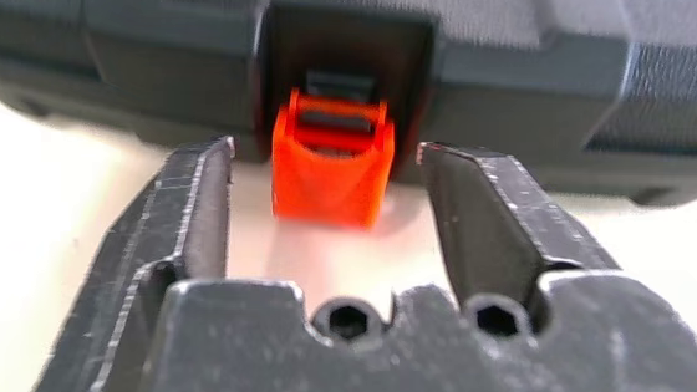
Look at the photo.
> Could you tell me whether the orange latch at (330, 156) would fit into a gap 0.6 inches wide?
Nope
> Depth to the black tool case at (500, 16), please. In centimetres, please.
10.3 centimetres
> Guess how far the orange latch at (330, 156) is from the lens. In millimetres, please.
120 millimetres
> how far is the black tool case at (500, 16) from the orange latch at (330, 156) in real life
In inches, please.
1.9 inches
